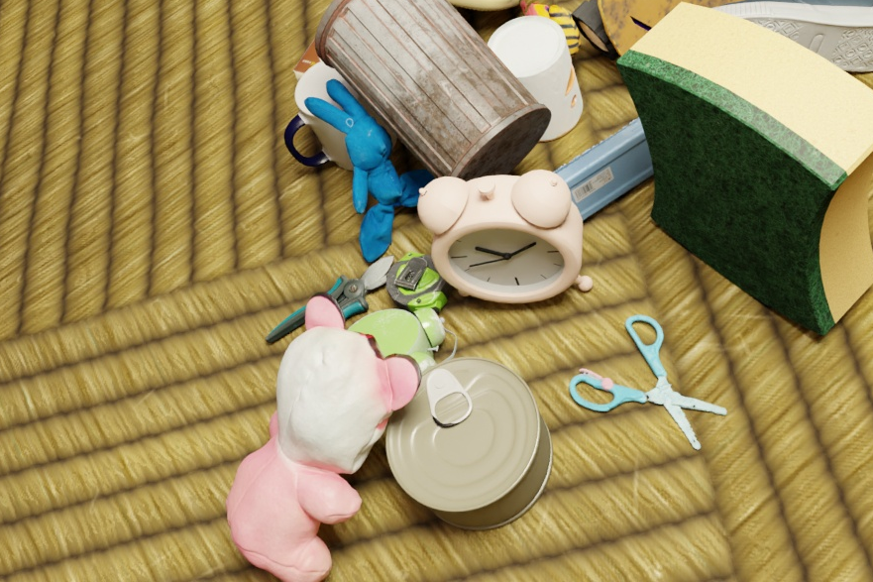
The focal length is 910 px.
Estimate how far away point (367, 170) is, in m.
0.854
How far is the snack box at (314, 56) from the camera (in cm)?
104.5
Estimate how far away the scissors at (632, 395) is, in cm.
78.9
